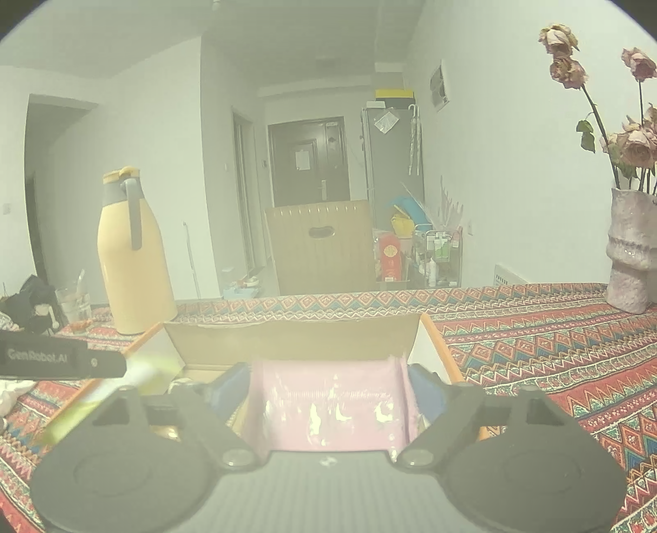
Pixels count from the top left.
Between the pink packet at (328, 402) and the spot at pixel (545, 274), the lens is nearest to the pink packet at (328, 402).
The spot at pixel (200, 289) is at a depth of 2.8 meters.
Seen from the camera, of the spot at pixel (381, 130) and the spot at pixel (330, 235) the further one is the spot at pixel (381, 130).
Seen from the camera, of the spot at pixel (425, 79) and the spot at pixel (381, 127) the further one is the spot at pixel (381, 127).
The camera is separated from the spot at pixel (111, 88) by 2.1 meters.
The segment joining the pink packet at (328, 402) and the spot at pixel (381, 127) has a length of 3.0 meters.
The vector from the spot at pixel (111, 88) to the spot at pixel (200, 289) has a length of 2.5 meters.
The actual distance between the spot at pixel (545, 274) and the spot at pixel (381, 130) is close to 2.3 meters.
